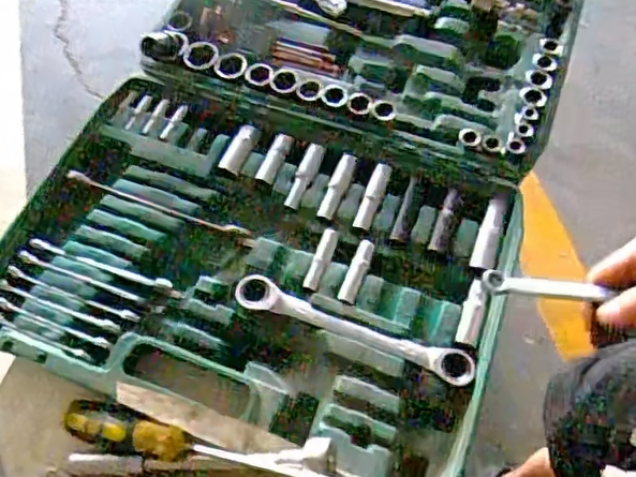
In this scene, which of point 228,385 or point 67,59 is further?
point 67,59

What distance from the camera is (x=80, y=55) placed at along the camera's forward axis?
165.0 centimetres

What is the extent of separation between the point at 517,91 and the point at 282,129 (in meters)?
0.24

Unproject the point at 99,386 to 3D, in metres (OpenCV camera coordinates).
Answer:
(-0.182, 0.122, 0.527)

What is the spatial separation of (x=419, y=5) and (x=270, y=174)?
26.2cm

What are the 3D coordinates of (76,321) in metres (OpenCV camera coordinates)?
(-0.211, 0.071, 0.551)

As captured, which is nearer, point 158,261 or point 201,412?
point 201,412

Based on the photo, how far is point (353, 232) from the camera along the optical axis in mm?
583

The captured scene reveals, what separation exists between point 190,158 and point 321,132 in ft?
0.44

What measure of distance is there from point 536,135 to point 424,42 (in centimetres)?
16.2

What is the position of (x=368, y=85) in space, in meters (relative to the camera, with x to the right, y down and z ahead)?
(0.052, -0.161, 0.644)

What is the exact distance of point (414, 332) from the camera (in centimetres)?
53.7

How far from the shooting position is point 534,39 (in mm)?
651

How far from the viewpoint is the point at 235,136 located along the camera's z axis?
2.052 ft

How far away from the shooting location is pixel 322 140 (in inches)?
24.13

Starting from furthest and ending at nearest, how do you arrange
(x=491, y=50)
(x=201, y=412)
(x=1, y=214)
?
1. (x=1, y=214)
2. (x=491, y=50)
3. (x=201, y=412)

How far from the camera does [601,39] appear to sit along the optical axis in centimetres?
173.2

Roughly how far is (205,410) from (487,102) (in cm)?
39.8

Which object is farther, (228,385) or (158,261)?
(158,261)

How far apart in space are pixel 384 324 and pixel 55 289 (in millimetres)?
297

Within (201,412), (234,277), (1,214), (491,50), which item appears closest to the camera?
(201,412)

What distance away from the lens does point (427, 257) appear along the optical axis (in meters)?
0.57

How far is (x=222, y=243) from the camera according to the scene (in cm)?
57.9
